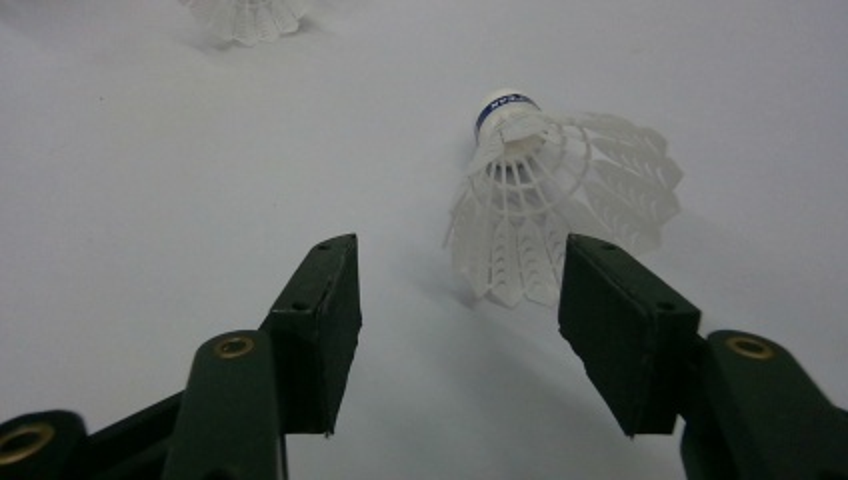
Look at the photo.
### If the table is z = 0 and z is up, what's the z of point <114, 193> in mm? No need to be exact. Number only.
0

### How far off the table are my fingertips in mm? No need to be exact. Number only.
30

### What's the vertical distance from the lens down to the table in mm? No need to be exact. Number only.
127

